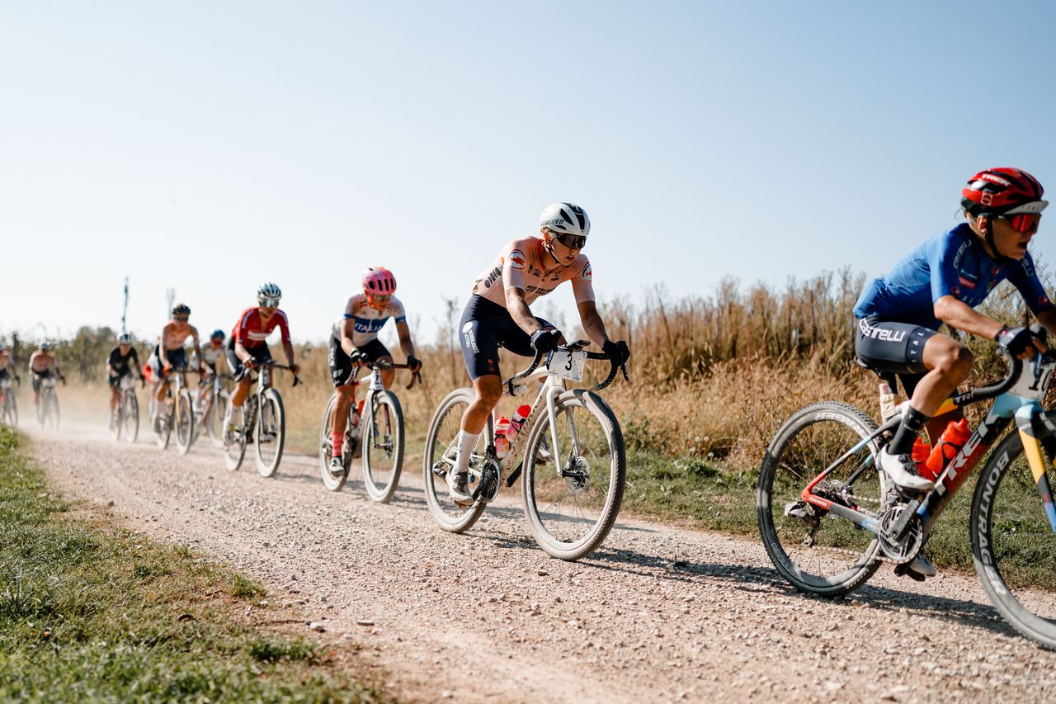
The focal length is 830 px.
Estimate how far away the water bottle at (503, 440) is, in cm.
630.9
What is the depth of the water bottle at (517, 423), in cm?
624.6
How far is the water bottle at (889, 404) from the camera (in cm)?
466.0
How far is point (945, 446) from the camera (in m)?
4.176
